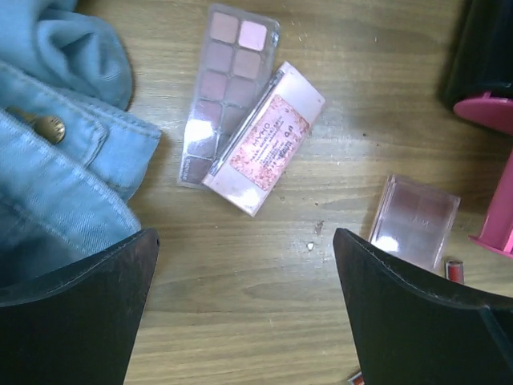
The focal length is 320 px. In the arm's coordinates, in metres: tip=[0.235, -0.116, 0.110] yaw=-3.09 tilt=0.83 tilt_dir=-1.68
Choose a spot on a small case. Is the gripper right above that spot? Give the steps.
Small case: at (417, 218)
Where the gripper would land: (229, 213)
Offset right in the picture ≈ 0.155 m
Offset up in the picture ≈ -0.007 m
Picture right, in the arm's axes = (cos(yaw), sin(yaw)) = (cos(-3.09), sin(-3.09)) = (-0.999, -0.052)
Picture up, in the arm's axes = (-sin(yaw), cos(yaw)) = (0.052, -0.999)
Move = offset right * picture right + offset up * picture up = 0.155 * (-0.999, -0.052) + (-0.007) * (0.052, -0.999) = (-0.155, -0.001) m
Goal = tip + move = (0.235, -0.116) + (-0.155, -0.001) = (0.080, -0.117) m
Distance to move = sqrt((-0.155)^2 + (-0.001)^2) = 0.155 m
Lined up (within 0.02 m)? 0.155 >= 0.02, so no
